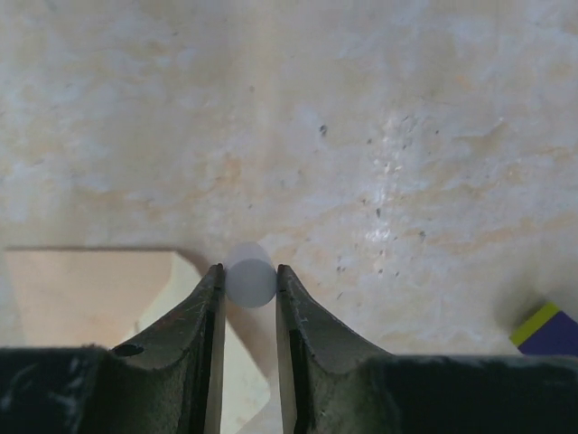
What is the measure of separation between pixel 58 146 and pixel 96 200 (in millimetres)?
37

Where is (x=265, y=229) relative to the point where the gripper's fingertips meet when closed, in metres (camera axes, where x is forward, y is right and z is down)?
(0.083, -0.001, -0.014)

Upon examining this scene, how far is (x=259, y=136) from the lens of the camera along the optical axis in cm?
21.5

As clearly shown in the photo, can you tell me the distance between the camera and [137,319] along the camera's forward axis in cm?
24.9

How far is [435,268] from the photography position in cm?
23.9

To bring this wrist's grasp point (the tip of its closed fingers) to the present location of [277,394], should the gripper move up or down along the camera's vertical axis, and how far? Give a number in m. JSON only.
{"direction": "down", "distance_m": 0.101}

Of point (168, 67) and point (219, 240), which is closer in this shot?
point (168, 67)

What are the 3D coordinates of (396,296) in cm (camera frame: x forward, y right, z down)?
(24.4, 6.6, 4.9)

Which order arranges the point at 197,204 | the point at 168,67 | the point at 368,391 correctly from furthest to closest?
1. the point at 197,204
2. the point at 168,67
3. the point at 368,391

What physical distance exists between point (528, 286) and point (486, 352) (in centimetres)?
5.0

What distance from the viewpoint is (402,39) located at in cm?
20.1

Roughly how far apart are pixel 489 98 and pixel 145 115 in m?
0.18

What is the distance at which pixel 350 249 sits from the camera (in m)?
0.23

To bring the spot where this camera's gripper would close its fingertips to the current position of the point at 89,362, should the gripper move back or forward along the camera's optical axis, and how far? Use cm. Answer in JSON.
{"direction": "back", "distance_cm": 11.2}

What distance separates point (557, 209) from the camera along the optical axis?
22.8 cm

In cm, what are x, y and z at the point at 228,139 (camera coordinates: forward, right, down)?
(21.6, -3.4, -4.3)

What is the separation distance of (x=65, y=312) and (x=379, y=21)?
0.26 metres

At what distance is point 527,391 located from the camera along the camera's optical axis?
0.03m

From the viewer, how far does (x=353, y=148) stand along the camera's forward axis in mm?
218

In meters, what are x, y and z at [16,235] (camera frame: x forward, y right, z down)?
(0.233, -0.171, 0.012)

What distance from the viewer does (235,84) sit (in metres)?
0.21

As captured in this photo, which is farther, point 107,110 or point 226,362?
point 226,362

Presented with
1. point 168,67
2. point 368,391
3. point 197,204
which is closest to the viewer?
point 368,391

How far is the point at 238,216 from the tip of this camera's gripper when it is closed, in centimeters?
8.5

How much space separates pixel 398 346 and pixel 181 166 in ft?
0.58

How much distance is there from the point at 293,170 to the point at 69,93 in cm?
13.1

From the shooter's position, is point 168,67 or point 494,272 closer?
point 168,67
